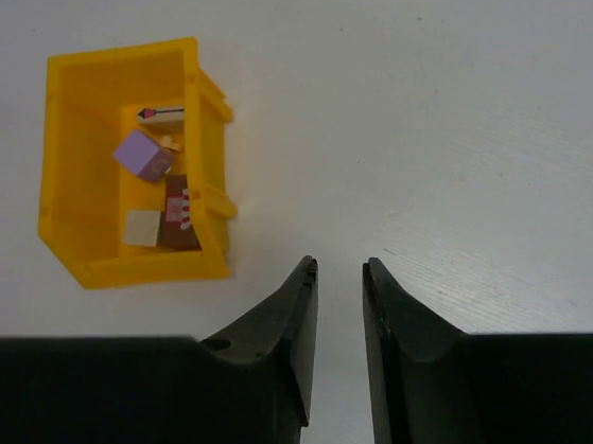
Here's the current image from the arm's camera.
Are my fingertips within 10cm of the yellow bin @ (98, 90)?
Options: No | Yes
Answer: No
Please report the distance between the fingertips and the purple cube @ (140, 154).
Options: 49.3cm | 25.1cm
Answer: 25.1cm
